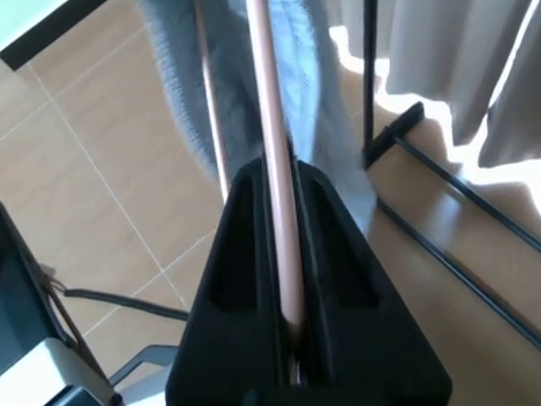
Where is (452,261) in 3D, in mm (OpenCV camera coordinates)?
(424, 136, 1043)

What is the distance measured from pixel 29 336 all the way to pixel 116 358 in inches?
31.48

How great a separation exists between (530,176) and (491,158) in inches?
3.77

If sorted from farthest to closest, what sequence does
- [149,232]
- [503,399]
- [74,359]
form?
[149,232], [503,399], [74,359]

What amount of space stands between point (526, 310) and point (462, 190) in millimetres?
304

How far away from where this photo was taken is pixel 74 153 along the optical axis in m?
1.415

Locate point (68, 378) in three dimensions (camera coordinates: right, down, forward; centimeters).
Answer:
(-17.2, 14.9, 36.2)

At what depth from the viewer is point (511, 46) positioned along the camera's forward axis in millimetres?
770

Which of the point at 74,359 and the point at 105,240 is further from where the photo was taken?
the point at 105,240

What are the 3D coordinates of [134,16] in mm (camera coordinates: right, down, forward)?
(-518, -707, 1610)

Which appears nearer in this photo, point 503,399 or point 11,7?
point 503,399

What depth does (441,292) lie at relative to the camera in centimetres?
102.6

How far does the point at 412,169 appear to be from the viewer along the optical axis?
116.7 centimetres

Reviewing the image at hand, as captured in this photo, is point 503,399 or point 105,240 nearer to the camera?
point 503,399

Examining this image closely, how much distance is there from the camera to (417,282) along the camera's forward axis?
41.20 inches

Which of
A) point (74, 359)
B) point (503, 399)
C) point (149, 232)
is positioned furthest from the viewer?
point (149, 232)

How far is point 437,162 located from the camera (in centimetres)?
114.5

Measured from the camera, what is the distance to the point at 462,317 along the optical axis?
99.5 cm

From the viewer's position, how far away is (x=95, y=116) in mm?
1458

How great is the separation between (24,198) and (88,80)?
479 mm

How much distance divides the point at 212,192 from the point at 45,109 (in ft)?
2.519

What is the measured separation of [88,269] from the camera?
4.040 feet

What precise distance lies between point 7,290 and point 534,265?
103.7cm
